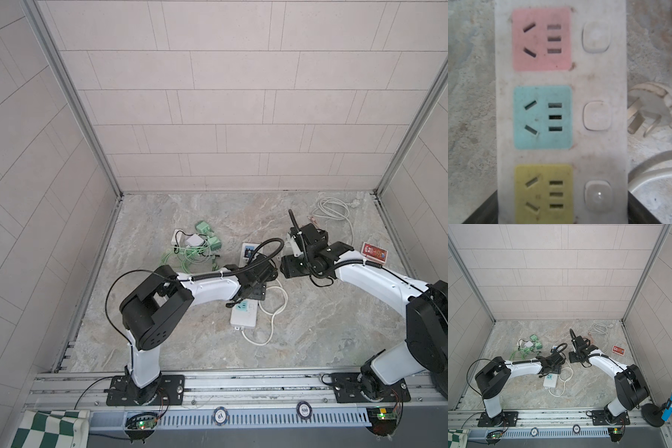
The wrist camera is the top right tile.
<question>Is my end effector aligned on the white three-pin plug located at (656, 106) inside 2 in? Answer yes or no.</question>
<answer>No</answer>
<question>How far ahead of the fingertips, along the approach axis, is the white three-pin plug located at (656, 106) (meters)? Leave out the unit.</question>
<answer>0.016</answer>
